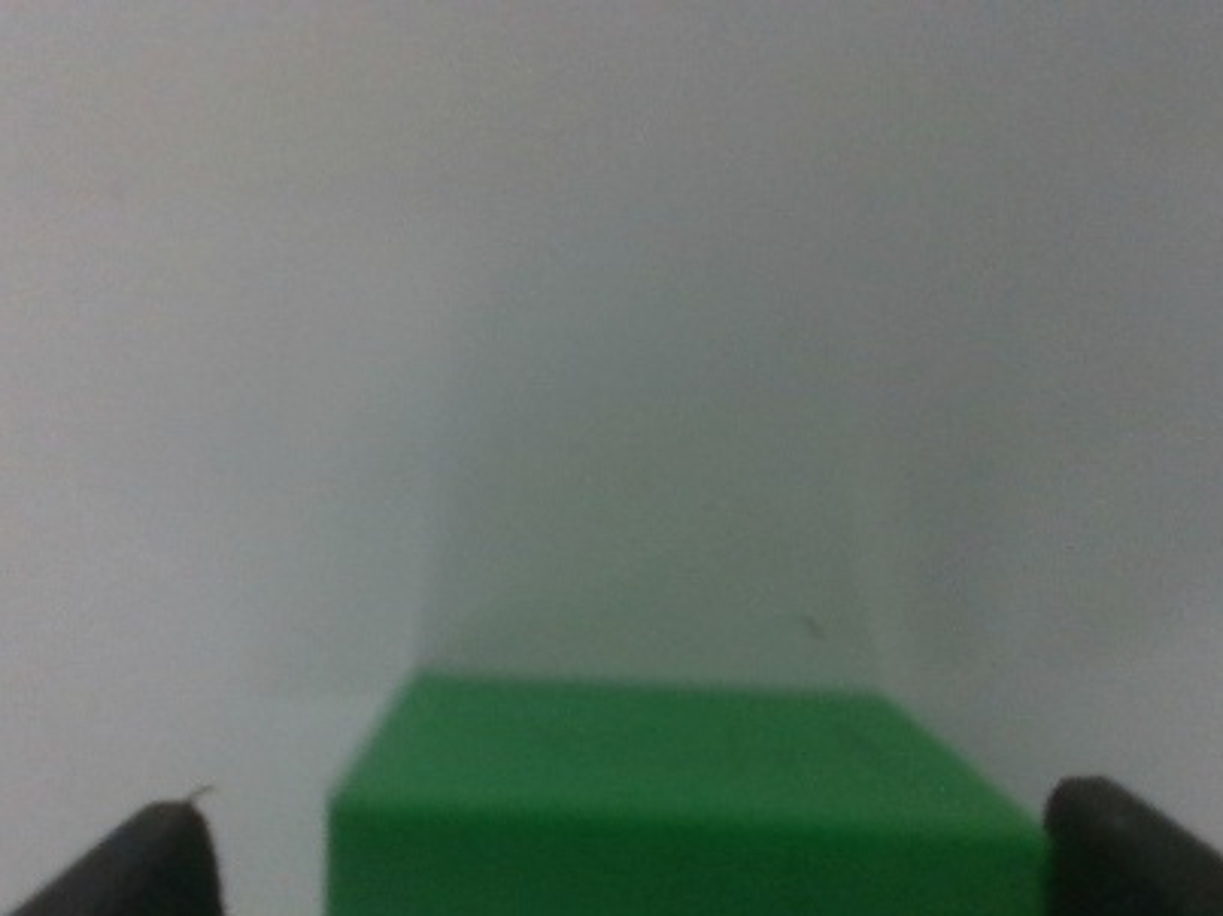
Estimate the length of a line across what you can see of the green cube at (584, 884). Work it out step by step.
True span ≈ 5.5 cm
Opposite edges: (329, 884), (1039, 884)
Apparent span = 1039 − 329 = 710 px
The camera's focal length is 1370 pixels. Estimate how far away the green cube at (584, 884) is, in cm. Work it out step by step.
Distance from the camera = focal length × true span / apparent span = 1370 × 5.5 / 710 = 10.6 cm
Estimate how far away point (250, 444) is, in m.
0.147
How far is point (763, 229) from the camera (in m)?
0.147
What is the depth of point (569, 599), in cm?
14.9
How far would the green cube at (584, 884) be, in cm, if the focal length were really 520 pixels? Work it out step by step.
Distance from the camera = focal length × true span / apparent span = 520 × 5.5 / 710 = 4.0 cm
